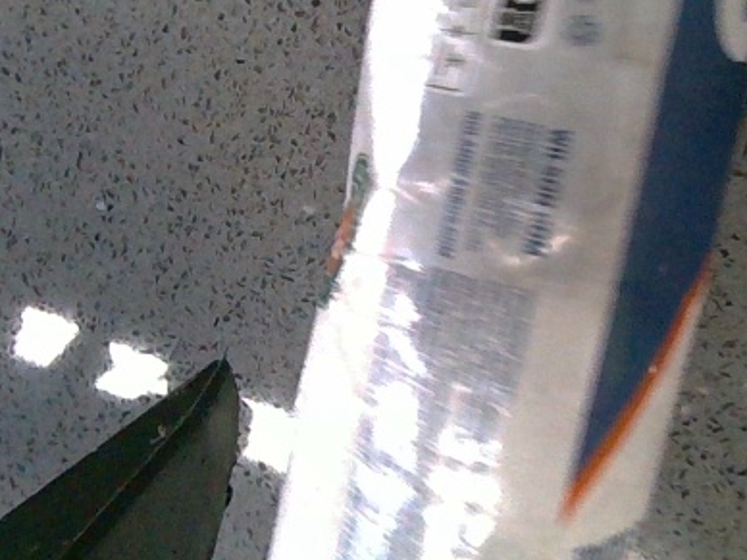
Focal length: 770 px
Estimate the distance from the camera to the can near (538, 189). around 102 millimetres
In the end effector's frame, what's the up/down move from the current aim to the can near (538, 189)? 22 millimetres up
